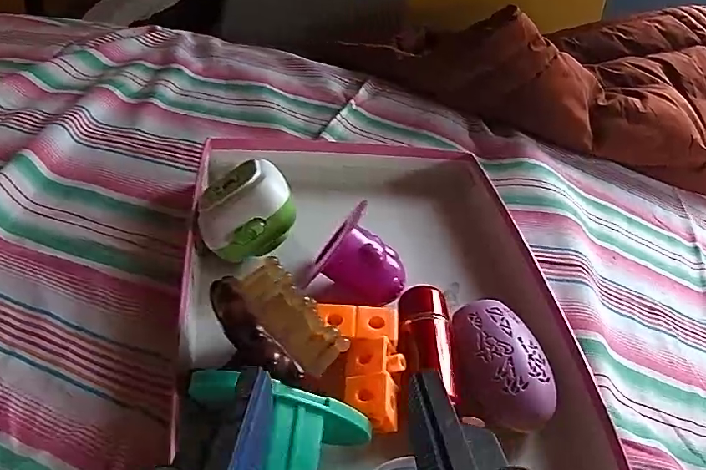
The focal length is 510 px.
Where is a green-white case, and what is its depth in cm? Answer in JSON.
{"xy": [248, 207], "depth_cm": 24.8}
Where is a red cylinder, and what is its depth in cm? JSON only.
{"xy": [424, 336], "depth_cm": 23.4}
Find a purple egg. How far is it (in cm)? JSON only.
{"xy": [503, 363], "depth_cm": 22.3}
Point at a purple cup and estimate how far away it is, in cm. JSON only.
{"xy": [361, 265], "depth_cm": 25.2}
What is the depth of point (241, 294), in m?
0.192
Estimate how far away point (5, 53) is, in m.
0.466
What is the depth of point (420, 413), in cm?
10.2
